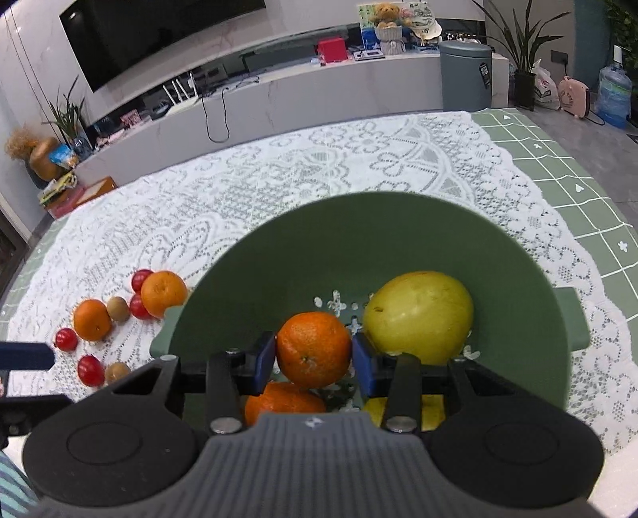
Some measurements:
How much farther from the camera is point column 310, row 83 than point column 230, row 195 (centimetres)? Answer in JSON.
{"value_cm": 86.3}
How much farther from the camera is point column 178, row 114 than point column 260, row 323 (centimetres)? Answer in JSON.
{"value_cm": 112.7}
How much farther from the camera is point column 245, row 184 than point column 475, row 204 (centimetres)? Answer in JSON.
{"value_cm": 12.0}
